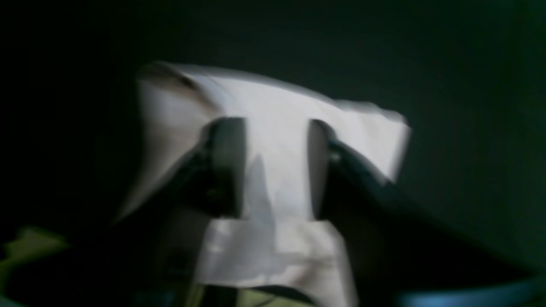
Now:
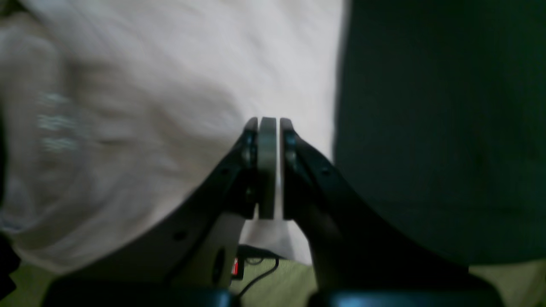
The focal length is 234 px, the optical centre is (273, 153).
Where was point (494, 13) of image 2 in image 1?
[503, 147]
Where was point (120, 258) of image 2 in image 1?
on the gripper
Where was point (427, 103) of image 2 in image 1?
[441, 205]
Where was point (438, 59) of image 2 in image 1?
[455, 173]
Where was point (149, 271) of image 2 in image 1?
on the gripper
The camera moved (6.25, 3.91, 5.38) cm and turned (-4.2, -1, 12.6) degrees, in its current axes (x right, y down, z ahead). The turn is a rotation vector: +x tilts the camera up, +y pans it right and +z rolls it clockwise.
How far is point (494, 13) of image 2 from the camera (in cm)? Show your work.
In image 1: (503, 147)
Lens distortion: small
With the camera's turn undone = (503, 147) rotated by (4.2, 1, -12.6) degrees = (505, 78)
Disparity in y = 78 - 13 = 65 px
Pixels from centre = 78 - 153 = -75 px
Depth = (focal length · move down - pixels from centre · move ahead) / disparity = (234 · 3.91 - (-75) · 5.38) / 65 = (914.94 - (-403.5)) / 65 = 1318.44 / 65 = 20.3 cm
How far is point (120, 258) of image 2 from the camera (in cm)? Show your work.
In image 1: it moves with the camera, so can't triangulate
Estimated depth ≈ 4.9 cm
